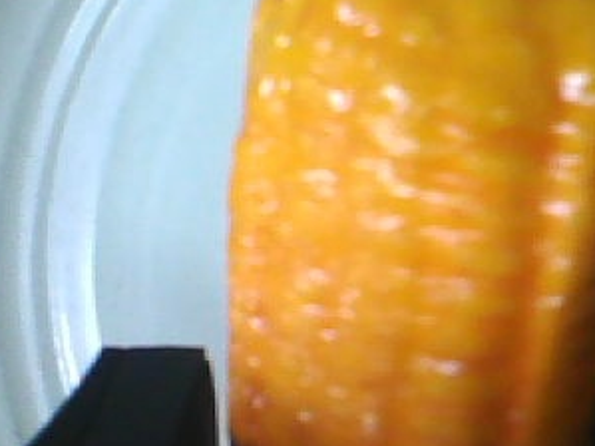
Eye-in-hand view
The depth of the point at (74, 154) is 0.173 m.
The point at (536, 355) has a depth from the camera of 0.099 m.
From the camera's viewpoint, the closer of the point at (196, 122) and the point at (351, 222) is the point at (351, 222).
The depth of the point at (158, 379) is 0.102 m.
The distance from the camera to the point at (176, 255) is 0.167 m.
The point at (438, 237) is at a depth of 0.099 m.
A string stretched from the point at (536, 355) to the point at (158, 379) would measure 0.038 m.
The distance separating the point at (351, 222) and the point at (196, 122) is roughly 0.067 m.
